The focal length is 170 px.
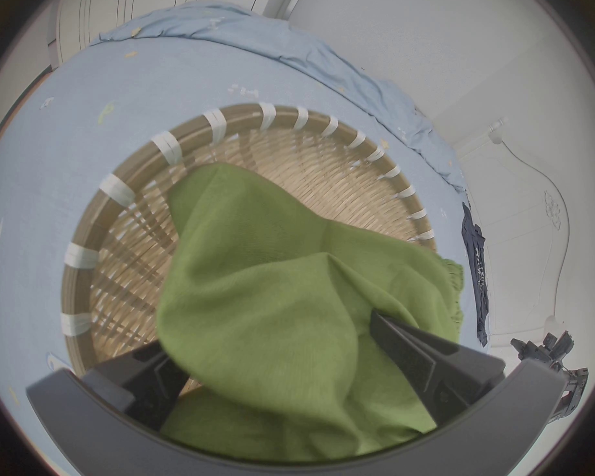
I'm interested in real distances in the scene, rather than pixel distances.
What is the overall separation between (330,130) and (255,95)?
19.8cm

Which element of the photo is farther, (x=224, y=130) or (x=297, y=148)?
(x=297, y=148)

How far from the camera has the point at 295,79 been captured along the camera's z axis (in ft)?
0.91

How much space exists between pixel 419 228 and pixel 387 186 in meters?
0.06

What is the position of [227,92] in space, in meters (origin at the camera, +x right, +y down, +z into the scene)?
(-0.105, -0.217, 0.188)

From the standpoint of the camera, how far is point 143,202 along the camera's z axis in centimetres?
6.3

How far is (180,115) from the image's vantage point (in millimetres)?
149

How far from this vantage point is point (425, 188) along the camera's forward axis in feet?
1.33

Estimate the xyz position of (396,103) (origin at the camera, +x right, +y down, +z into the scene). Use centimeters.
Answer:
(32.2, -43.3, 40.2)

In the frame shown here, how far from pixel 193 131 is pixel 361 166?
0.460 ft

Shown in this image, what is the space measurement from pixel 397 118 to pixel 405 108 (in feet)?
0.50

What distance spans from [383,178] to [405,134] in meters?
0.47

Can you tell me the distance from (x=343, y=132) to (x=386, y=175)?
63mm

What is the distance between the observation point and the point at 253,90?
0.699 ft

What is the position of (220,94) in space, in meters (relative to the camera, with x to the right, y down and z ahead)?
(-0.112, -0.208, 0.182)

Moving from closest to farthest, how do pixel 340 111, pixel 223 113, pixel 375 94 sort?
pixel 223 113 → pixel 340 111 → pixel 375 94

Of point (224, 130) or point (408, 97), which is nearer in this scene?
point (224, 130)

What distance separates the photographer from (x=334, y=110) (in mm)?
294

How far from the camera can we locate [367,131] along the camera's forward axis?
32.8 centimetres

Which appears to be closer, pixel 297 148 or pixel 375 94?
pixel 297 148

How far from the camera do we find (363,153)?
0.13m

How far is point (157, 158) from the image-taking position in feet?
0.19

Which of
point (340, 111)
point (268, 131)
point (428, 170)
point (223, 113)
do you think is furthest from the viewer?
point (428, 170)
